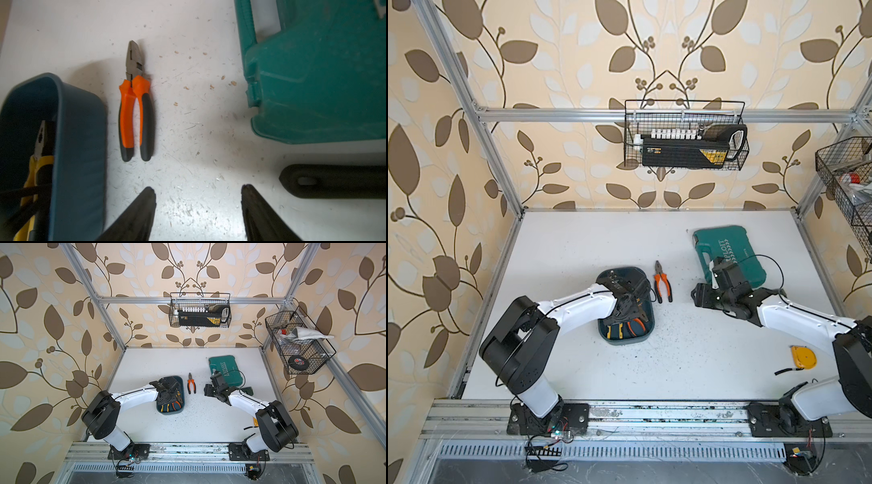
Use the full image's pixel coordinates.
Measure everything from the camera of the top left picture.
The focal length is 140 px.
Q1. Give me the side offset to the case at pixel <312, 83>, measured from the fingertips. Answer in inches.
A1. right by 2.8 inches

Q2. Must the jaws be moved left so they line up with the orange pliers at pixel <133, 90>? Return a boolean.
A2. true

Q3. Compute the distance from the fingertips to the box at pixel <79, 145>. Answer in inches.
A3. about 6.9 inches

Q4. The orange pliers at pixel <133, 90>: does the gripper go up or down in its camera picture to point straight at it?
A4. up

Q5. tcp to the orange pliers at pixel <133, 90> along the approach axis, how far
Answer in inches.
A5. about 4.6 inches

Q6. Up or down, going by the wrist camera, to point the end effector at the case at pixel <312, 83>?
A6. up

